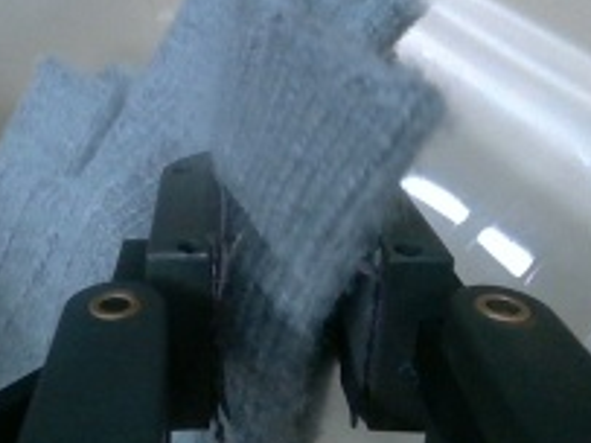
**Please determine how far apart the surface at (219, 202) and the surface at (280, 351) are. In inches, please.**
around 0.9 in

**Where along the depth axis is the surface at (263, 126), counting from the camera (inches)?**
around 3.7 in

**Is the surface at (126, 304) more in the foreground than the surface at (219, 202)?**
yes

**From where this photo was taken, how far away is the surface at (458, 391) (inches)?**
around 2.8 in

